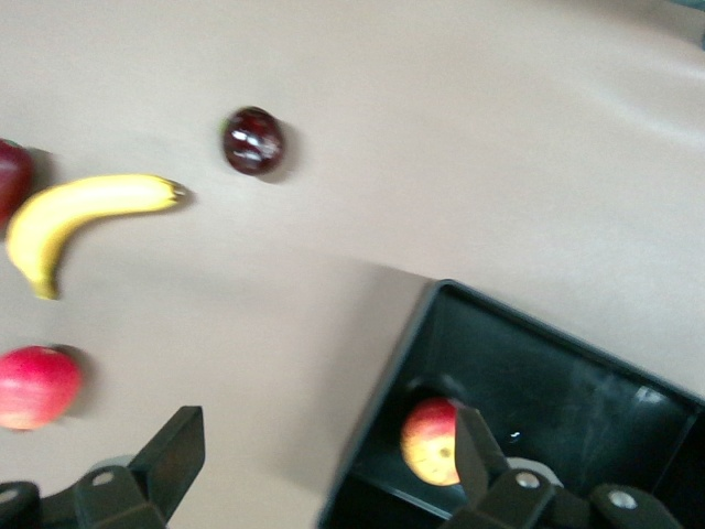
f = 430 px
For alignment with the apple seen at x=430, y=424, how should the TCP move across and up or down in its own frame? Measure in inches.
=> 3.0 right / 3.7 down
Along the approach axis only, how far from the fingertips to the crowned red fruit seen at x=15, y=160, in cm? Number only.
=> 25.7
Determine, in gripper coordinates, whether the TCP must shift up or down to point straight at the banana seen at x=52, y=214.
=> up
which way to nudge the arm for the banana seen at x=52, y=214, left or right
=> left
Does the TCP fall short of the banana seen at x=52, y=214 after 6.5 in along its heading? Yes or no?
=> Yes
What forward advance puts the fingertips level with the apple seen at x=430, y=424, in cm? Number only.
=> 20.5
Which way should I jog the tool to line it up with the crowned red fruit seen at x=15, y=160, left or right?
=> left
